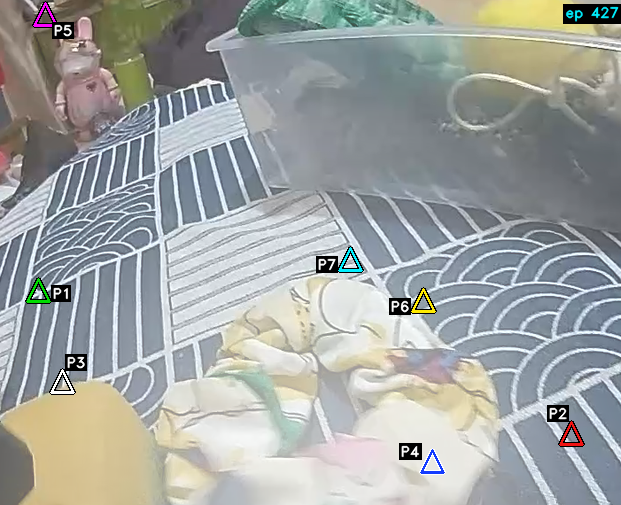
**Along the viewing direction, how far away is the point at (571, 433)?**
Depth: 11.8 centimeters.

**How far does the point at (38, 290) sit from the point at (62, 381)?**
roughly 7.3 centimeters

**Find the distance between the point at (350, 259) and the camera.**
19.4 centimeters from the camera.

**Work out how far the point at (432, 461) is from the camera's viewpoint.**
About 10.5 centimeters.

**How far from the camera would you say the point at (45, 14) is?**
Around 146.9 centimeters.

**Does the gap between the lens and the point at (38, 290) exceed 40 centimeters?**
nope

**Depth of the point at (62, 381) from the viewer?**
Somewhere near 18.0 centimeters.

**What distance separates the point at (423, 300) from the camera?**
It's roughly 16.9 centimeters from the lens.

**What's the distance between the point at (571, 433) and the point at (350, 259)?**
About 10.0 centimeters, straight-line.

